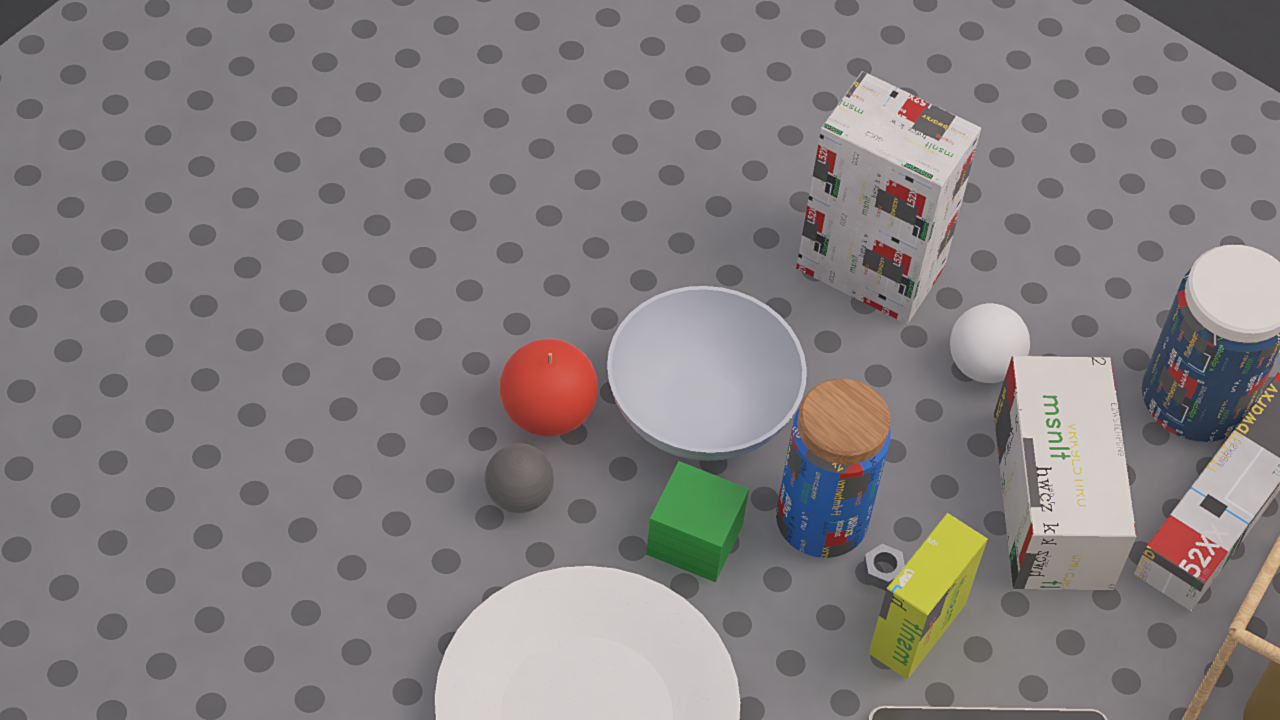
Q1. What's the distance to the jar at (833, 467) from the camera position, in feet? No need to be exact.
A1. 5

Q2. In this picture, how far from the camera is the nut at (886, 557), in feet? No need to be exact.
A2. 6

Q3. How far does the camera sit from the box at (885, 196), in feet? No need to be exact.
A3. 6

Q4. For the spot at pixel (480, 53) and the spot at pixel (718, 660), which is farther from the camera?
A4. spot at pixel (480, 53)

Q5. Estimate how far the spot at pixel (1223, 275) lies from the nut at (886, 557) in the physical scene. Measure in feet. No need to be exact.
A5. 1

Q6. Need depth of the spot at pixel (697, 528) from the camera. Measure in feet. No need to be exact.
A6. 6

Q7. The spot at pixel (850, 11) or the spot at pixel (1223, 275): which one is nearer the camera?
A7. spot at pixel (1223, 275)

